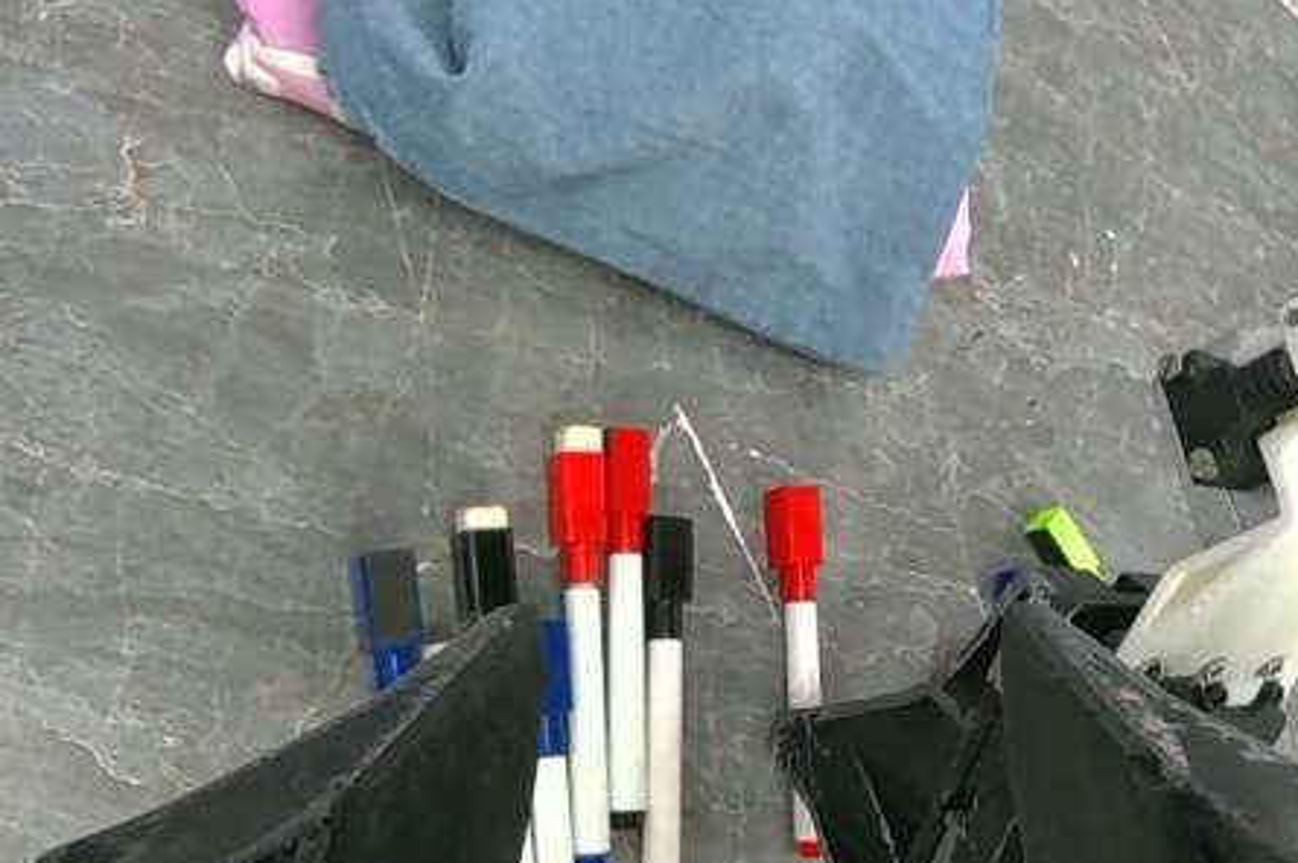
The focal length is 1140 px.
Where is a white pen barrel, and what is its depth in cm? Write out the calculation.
Pixel: (625, 567)
Endpoints: (627, 555), (627, 811)
Apparent size = 811 − 555 = 256 px
True size ≈ 6.5 cm
Distance from the camera = focal length × true size / apparent size = 1140 × 6.5 / 256 = 28.9 cm
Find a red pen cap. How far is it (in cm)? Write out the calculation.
Pixel: (791, 508)
Endpoints: (791, 484), (800, 598)
Apparent size = √((800 − 791)² + (598 − 484)²) = 114 px
True size ≈ 3.3 cm
Distance from the camera = focal length × true size / apparent size = 1140 × 3.3 / 114 = 33.0 cm
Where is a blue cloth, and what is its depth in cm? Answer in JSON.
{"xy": [689, 62], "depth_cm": 29.2}
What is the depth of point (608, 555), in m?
0.303
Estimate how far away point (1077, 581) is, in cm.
23.0
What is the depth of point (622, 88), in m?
0.282
